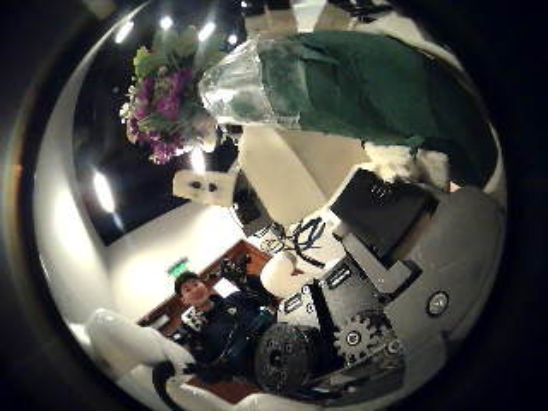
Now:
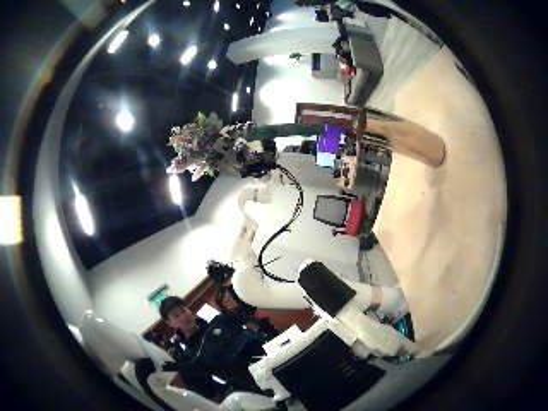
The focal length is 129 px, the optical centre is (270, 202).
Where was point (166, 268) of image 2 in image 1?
[187, 239]
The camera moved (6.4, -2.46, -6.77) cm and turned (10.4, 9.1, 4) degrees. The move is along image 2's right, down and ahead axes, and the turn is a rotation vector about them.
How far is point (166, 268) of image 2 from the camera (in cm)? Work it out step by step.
Match in image 1: (187, 239)
Lens distortion: too large to triangulate
Depth ≈ 142.7 cm
